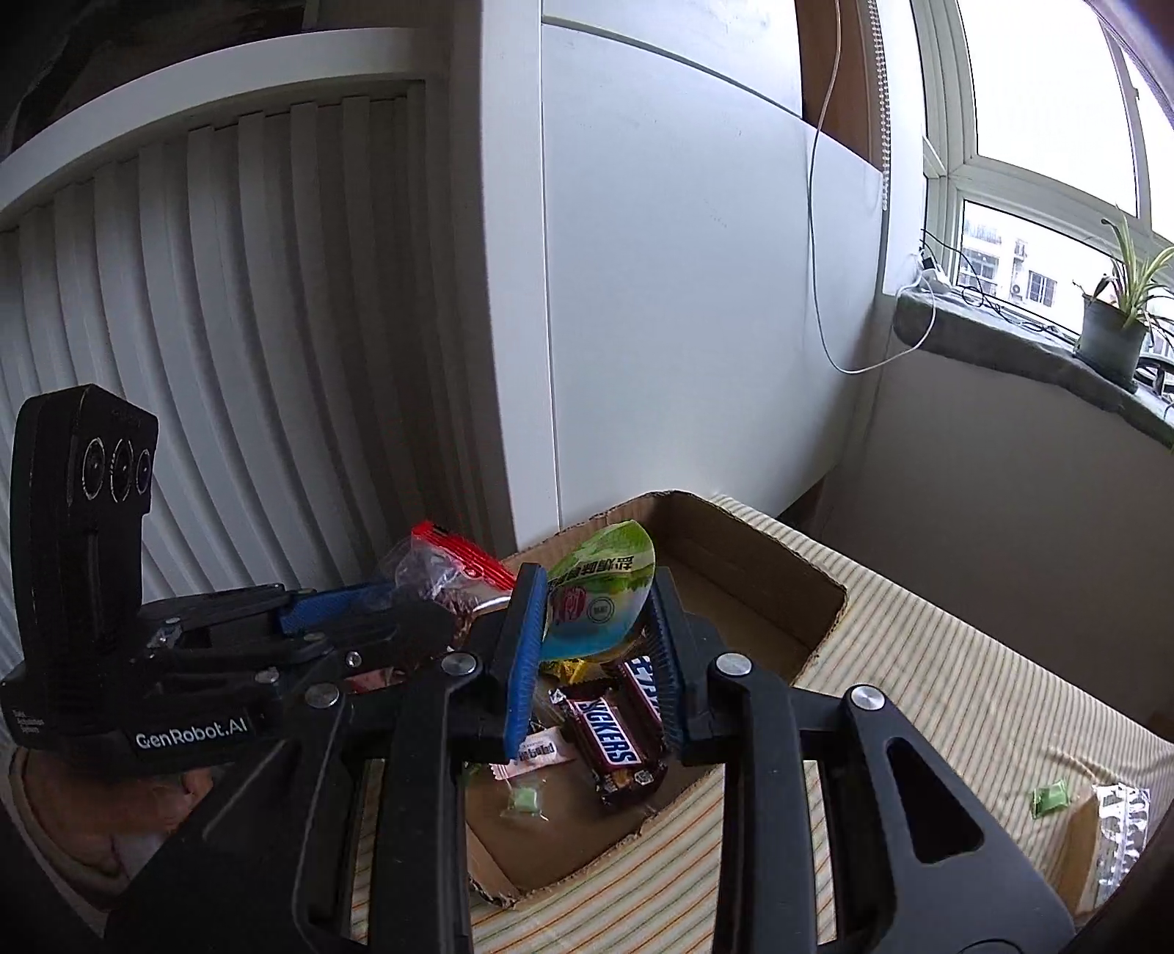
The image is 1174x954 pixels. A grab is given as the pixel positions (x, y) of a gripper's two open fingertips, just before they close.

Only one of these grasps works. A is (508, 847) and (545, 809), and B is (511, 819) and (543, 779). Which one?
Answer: B

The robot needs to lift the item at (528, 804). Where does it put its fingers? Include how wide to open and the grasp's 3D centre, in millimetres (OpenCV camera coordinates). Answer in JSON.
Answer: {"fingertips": [[495, 842], [558, 757]], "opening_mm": 62, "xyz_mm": [-31, 173, 185]}

